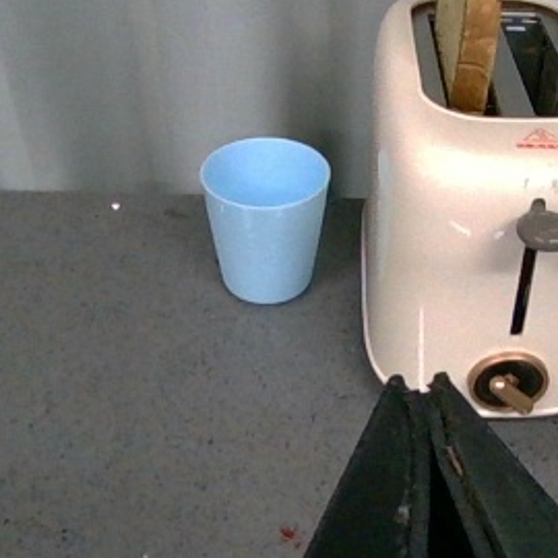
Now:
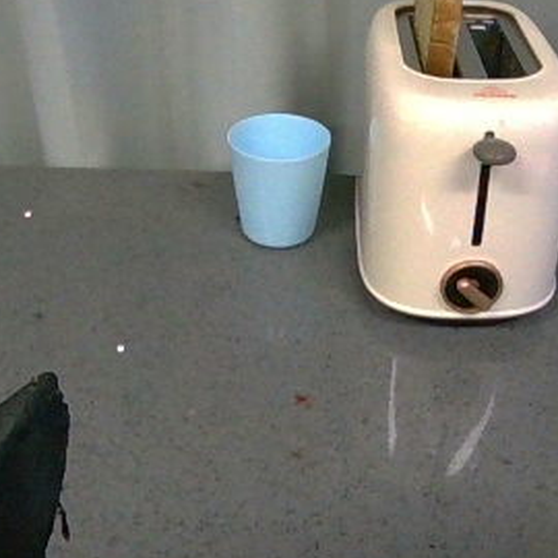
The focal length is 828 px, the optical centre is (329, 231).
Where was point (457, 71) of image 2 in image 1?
[492, 100]
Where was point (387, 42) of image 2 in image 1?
[402, 57]
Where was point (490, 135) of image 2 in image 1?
[540, 204]
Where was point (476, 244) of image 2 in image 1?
[516, 333]
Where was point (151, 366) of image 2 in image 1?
[100, 484]
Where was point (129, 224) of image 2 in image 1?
[86, 269]
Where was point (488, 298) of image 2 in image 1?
[529, 397]
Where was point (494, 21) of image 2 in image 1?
[537, 21]
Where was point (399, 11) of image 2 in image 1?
[417, 8]
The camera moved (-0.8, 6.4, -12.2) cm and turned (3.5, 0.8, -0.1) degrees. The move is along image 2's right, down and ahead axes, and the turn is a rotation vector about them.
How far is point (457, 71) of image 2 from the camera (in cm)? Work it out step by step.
Match in image 1: (492, 100)
Lens distortion: small
With the camera's turn undone = (492, 100) rotated by (-3.5, -0.8, 0.1) degrees = (479, 152)
Parallax in y = 152 - 71 = 81 px
Pixels from centre = 152 - 231 = -79 px
Depth = (focal length * move down - pixels from centre * move ahead) / parallax = (828 * 6.4 - (-79) * (-12.2)) / 81 = (5299.2 - 963.8) / 81 = 4335.4 / 81 = 53.5 cm
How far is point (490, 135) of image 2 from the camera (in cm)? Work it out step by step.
Match in image 1: (540, 204)
Lens distortion: small
With the camera's turn undone = (540, 204) rotated by (-3.5, -0.8, 0.1) degrees = (528, 255)
Parallax in y = 255 - 135 = 120 px
Pixels from centre = 255 - 231 = 24 px
Depth = (focal length * move down - pixels from centre * move ahead) / parallax = (828 * 6.4 - 24 * (-12.2)) / 120 = (5299.2 - (-292.8)) / 120 = 5592 / 120 = 46.6 cm
